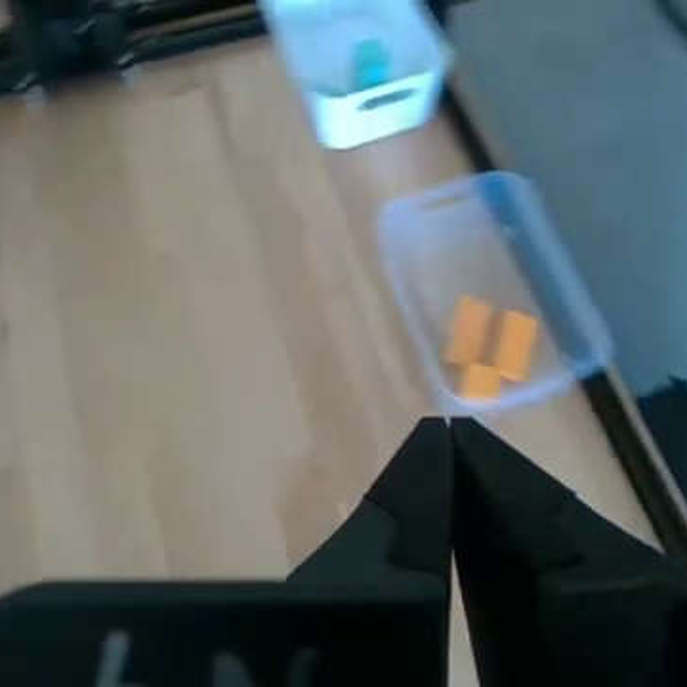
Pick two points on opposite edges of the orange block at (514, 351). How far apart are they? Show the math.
Actual span ≈ 6.1 cm
Endpoints: (510, 378), (521, 314)
Span in pixels = √((521 - 510)² + (378 - 314)²) = 65 px
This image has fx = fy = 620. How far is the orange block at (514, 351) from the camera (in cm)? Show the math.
Depth = focal length · actual span / span in pixels = 620 · 6.1 / 65 = 58.2 cm
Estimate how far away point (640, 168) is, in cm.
167.6
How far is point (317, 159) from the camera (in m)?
0.644
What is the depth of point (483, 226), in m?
0.612
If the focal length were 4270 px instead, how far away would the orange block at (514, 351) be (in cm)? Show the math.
Depth = focal length · actual span / span in pixels = 4270 · 6.1 / 65 = 400.7 cm
